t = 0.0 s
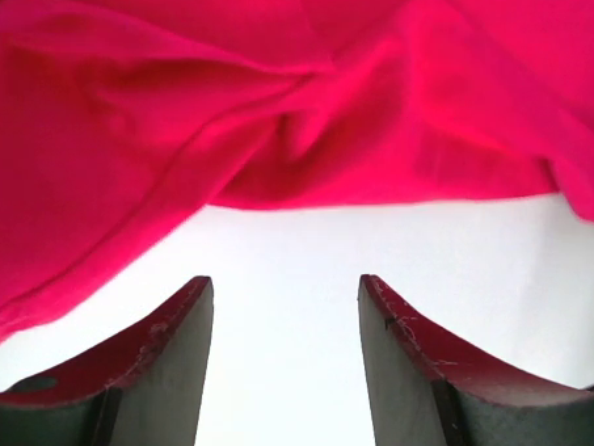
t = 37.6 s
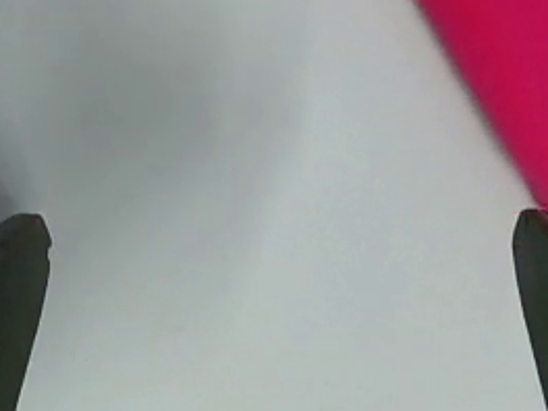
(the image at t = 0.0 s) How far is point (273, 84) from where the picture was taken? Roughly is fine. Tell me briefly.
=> 180 mm.
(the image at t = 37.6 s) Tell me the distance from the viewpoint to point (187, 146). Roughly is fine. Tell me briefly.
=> About 178 mm.
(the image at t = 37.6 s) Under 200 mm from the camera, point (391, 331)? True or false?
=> false
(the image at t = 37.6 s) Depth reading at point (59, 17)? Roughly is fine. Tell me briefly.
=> 150 mm or so.
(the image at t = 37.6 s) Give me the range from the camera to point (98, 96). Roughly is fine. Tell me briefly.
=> Around 160 mm.
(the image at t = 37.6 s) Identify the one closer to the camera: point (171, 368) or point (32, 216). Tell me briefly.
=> Closer: point (32, 216)
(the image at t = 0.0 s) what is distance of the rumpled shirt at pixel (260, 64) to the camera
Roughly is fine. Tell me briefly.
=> Depth: 170 mm.
